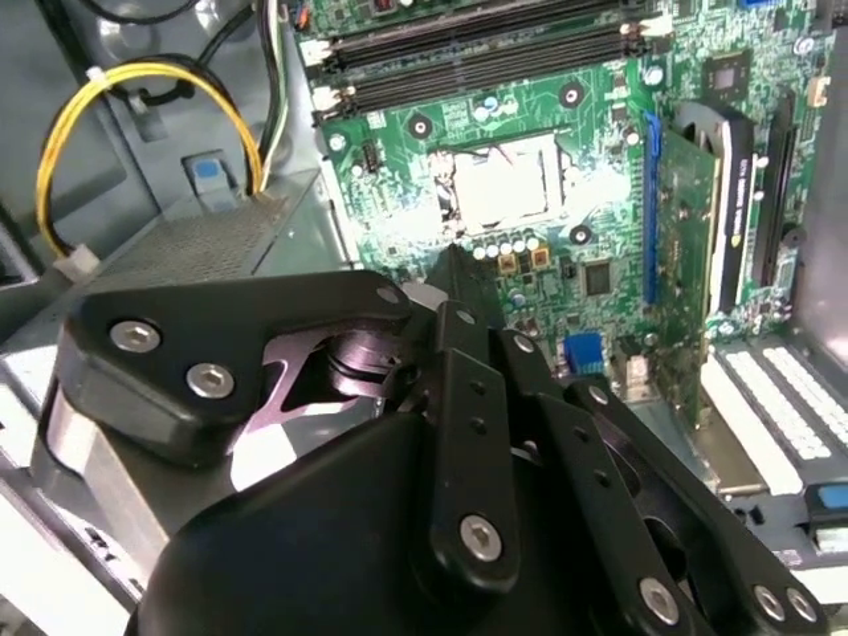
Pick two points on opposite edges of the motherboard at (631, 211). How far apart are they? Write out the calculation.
Physical size ≈ 25.2 cm
Opposite edges: (338, 211), (803, 211)
Size in pixels = 803 - 338 = 465 px
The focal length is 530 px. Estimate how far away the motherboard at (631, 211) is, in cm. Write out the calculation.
Distance from the camera = focal length · physical size / size in pixels = 530 · 25.2 / 465 = 28.7 cm
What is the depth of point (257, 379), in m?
0.077
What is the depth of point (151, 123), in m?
0.275
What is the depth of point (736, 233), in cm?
21.3
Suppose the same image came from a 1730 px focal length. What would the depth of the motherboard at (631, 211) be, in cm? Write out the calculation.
Distance from the camera = focal length · physical size / size in pixels = 1730 · 25.2 / 465 = 93.8 cm
